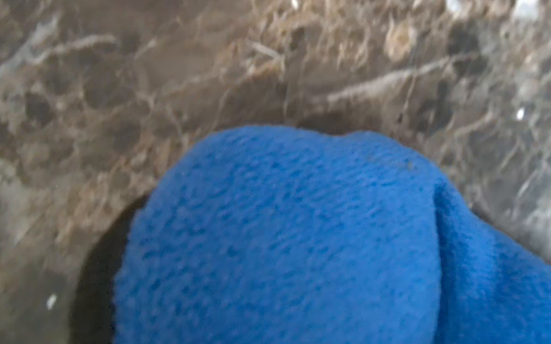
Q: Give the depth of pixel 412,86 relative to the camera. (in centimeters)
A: about 9.9 centimeters
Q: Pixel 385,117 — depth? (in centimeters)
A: about 10.2 centimeters
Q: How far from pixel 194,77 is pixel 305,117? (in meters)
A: about 0.031 meters
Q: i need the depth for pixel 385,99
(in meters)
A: about 0.101 meters
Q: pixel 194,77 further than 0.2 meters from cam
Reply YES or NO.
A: NO
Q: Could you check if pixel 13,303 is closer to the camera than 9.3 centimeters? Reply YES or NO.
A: NO
